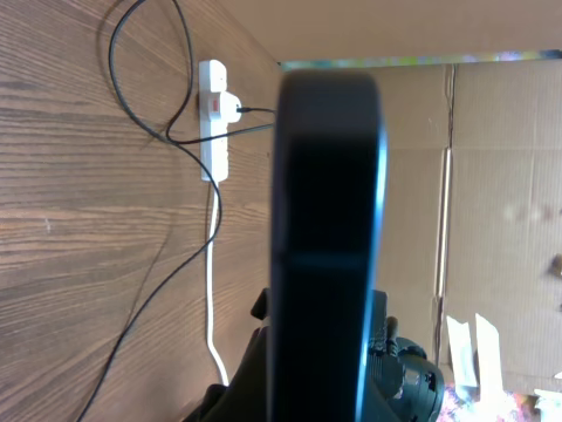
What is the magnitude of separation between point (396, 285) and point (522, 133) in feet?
1.62

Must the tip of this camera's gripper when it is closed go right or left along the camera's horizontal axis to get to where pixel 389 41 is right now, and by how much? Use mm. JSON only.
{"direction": "right", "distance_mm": 246}

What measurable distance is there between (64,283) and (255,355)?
1.362 feet

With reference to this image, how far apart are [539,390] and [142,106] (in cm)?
109.8

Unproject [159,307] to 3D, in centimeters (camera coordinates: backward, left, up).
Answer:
(-57.5, 18.1, -14.5)

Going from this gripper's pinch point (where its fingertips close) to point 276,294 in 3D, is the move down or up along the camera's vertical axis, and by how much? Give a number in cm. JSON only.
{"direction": "up", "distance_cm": 2.3}

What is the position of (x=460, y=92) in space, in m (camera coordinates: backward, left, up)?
(-0.951, -0.459, 0.303)

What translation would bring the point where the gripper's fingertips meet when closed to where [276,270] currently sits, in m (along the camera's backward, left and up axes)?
(0.044, 0.003, 0.026)

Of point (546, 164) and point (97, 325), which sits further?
point (546, 164)

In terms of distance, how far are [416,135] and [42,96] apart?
33.50 inches

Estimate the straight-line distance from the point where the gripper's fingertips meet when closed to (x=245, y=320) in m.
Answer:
0.82

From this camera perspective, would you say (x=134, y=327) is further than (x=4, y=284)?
Yes

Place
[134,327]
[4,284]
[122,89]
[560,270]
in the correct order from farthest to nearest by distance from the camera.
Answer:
[560,270] > [134,327] > [122,89] > [4,284]

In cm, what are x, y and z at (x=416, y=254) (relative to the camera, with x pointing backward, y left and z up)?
(-100.0, -36.0, -11.7)

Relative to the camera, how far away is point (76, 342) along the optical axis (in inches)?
17.08

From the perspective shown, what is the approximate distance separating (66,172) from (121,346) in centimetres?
23.7

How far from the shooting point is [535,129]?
0.90 m

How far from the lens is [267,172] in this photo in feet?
3.19

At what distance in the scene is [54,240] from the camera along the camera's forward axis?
15.84 inches

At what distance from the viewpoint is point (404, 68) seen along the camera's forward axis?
995 millimetres

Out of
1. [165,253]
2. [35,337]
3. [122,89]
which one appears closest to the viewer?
[35,337]

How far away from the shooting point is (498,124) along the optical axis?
925mm

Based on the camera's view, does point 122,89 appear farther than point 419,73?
No

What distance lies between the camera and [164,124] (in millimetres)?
568

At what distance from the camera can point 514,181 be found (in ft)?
3.01

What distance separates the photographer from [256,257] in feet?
3.05

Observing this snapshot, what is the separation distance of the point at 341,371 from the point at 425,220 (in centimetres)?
100.8
